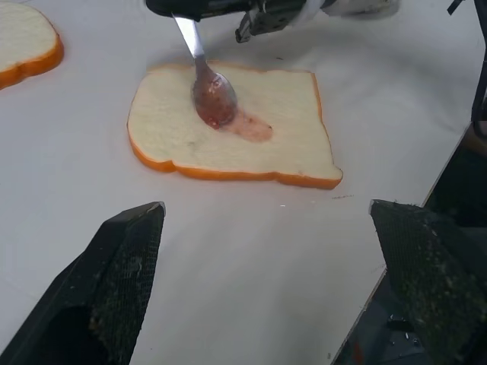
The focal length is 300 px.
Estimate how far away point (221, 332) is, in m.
0.138
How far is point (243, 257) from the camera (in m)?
0.161
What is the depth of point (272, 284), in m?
0.155
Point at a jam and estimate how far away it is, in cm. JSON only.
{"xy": [248, 127], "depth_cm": 20.5}
